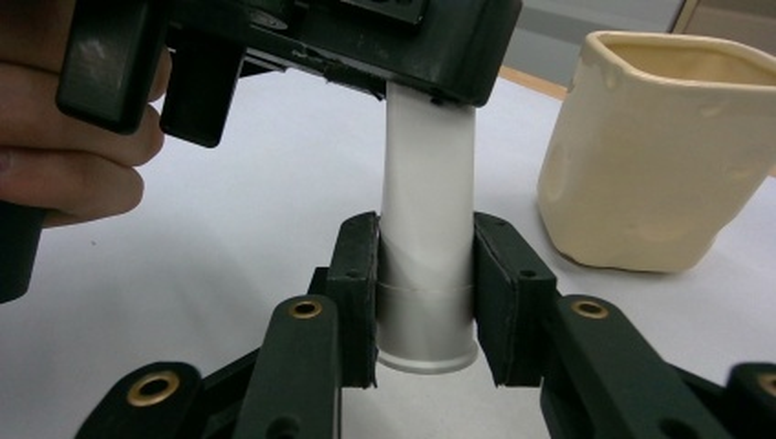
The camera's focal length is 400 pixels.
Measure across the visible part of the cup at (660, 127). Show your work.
Real size ≈ 12.6 cm
Edges: (648, 269), (668, 36)
Size in pixels = √((668 - 648)² + (269 - 36)²) = 234 px
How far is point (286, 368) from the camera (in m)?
0.051
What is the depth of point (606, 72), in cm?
17.9
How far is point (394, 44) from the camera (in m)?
0.063
